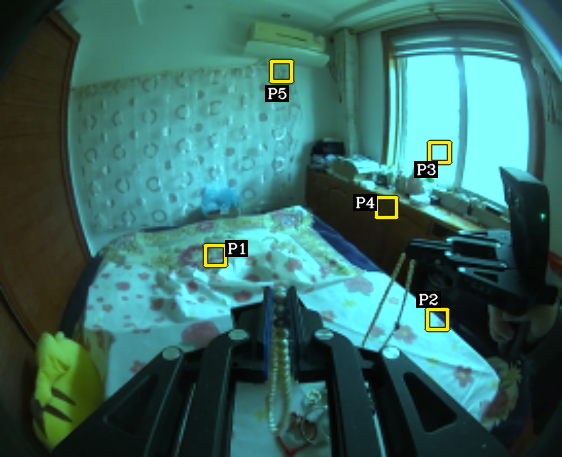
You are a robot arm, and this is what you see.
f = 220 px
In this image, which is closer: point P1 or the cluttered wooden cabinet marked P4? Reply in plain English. The nearer one is point P1.
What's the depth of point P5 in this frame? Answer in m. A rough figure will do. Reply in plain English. Depth: 1.7 meters.
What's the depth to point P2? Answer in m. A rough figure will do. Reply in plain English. That's 0.4 meters.
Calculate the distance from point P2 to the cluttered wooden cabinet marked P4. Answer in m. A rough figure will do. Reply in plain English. About 1.2 meters.
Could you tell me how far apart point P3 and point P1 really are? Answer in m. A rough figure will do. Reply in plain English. 1.9 meters
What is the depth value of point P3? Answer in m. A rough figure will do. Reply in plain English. Depth: 1.4 meters.
